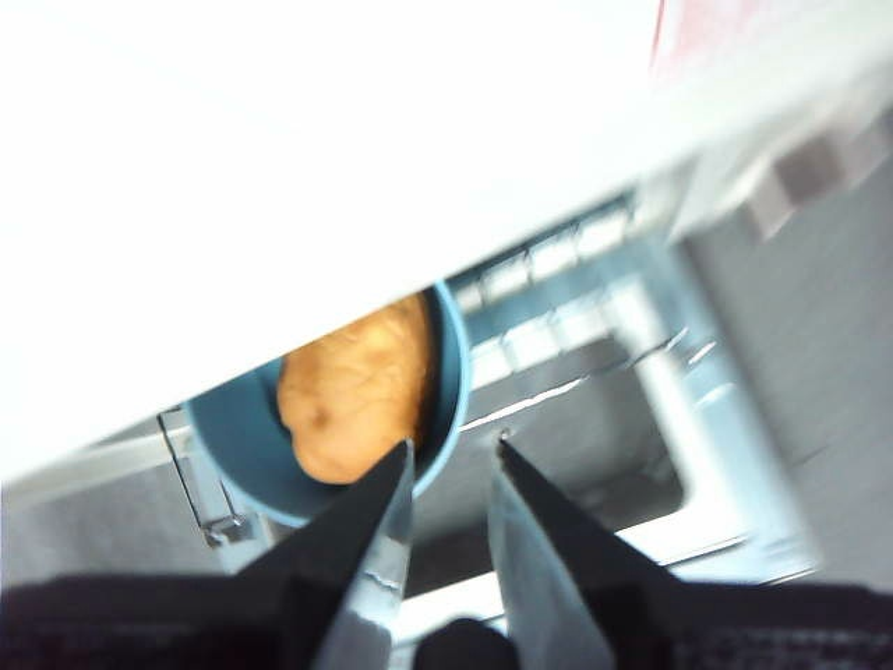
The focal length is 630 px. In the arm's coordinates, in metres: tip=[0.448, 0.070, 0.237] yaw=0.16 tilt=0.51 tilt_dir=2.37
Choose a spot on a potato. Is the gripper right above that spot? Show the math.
Potato: at (357, 392)
Where the gripper would land: (584, 395)
Error right in the image: about -0.069 m
Error up in the image: about 0.006 m
Image right, in the arm's axes = (cos(yaw), sin(yaw)) = (cos(0.16), sin(0.16)) = (0.987, 0.159)
Image up, in the arm's axes = (-sin(yaw), cos(yaw)) = (-0.159, 0.987)
Move = error right * image right + error up * image up = -0.069 * (0.987, 0.159) + 0.006 * (-0.159, 0.987) = (-0.069, -0.005) m
Goal = tip + move = (0.448, 0.070) + (-0.069, -0.005) = (0.379, 0.065) m
Length of the move = sqrt((-0.069)^2 + (-0.005)^2) = 0.069 m
Lined up (within 0.02 m)? 0.069 >= 0.02, so no
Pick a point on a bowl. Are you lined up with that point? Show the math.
Bowl: at (239, 436)
Where the gripper would land: (584, 395)
Error right in the image: about -0.125 m
Error up in the image: about -0.013 m
Image right, in the arm's axes = (cos(yaw), sin(yaw)) = (cos(0.16), sin(0.16)) = (0.987, 0.159)
Image up, in the arm's axes = (-sin(yaw), cos(yaw)) = (-0.159, 0.987)
Move = error right * image right + error up * image up = -0.125 * (0.987, 0.159) + (-0.013) * (-0.159, 0.987) = (-0.121, -0.033) m
Goal = tip + move = (0.448, 0.070) + (-0.121, -0.033) = (0.327, 0.037) m
Length of the move = sqrt((-0.121)^2 + (-0.033)^2) = 0.125 m
Lined up (within 0.02 m)? 0.125 >= 0.02, so no
